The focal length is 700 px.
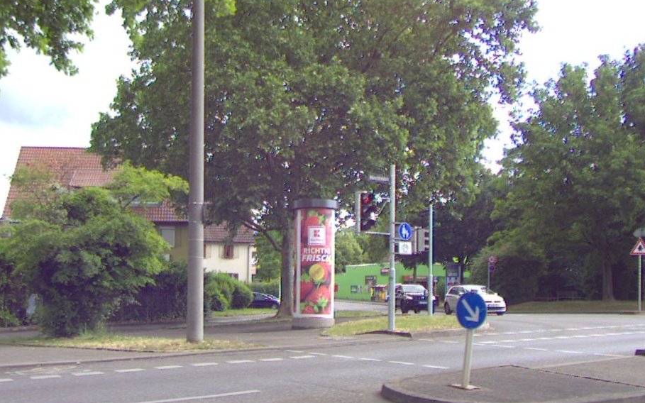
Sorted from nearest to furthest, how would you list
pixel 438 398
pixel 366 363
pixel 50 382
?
pixel 438 398 → pixel 50 382 → pixel 366 363

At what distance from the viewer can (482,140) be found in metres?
35.0

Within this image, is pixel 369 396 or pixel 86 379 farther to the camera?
pixel 86 379

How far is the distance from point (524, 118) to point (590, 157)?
6886 mm

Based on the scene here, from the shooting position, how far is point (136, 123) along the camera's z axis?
2820cm

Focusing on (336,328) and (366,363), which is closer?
(366,363)

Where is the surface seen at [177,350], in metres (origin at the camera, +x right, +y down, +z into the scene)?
(-2.71, 2.68, 12.68)

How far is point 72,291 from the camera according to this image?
1880 centimetres

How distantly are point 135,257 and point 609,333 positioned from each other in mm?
11897

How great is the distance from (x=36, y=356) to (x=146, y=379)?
11.0ft

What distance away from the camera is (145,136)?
28.0 m

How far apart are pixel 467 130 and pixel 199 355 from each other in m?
23.5

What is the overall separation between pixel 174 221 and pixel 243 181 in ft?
80.0

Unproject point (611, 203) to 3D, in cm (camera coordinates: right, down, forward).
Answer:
(1527, 26, 4186)

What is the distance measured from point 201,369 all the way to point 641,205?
37074 mm

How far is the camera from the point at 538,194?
44227 mm

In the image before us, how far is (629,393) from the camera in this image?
27.9 feet

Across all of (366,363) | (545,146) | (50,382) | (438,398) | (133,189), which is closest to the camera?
(438,398)

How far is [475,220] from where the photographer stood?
68.8m

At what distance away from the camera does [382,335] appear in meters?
16.1

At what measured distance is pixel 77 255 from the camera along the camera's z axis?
18921 millimetres

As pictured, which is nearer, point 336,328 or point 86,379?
point 86,379

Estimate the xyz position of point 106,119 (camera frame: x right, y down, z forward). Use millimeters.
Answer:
(-8999, -3340, 28419)
